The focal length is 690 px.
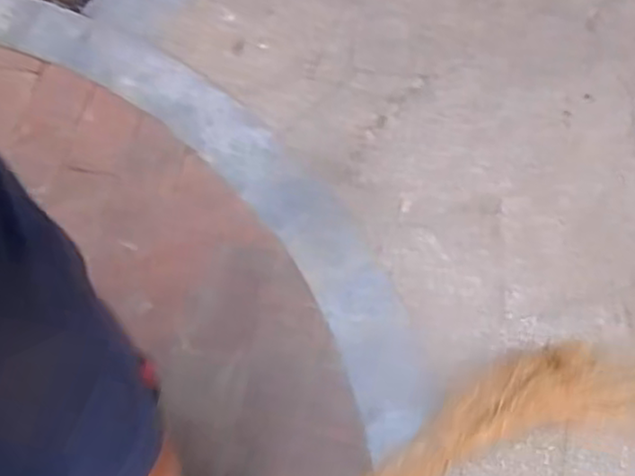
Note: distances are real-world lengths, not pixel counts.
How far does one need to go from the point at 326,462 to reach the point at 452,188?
0.616 metres

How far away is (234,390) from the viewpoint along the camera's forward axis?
1.216m

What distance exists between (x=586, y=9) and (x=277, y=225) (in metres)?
0.945

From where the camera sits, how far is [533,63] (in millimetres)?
1549

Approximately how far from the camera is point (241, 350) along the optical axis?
1.266 meters

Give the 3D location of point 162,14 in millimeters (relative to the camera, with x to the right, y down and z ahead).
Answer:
(-339, -496, 1716)

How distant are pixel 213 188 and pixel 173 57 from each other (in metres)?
0.382

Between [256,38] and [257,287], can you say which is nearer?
[257,287]

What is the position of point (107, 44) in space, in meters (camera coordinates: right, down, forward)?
(-0.458, -0.425, 1.714)

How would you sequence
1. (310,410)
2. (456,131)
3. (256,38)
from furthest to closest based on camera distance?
(256,38), (456,131), (310,410)

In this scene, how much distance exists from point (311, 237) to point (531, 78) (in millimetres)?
633

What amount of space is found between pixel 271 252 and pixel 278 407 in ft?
0.990

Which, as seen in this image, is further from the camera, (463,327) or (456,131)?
(456,131)

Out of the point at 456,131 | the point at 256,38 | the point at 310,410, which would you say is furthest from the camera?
the point at 256,38

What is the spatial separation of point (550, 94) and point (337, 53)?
1.568ft

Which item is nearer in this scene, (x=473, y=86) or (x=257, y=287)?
(x=257, y=287)

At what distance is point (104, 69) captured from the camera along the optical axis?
1.650 metres

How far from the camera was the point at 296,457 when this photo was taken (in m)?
1.128

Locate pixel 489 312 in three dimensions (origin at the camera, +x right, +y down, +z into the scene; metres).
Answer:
(0.323, 0.140, 1.264)

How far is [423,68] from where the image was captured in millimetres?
1579

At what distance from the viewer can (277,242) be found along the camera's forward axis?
1341 millimetres

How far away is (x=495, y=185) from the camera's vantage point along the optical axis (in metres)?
1.405

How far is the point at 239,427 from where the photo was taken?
3.821 ft
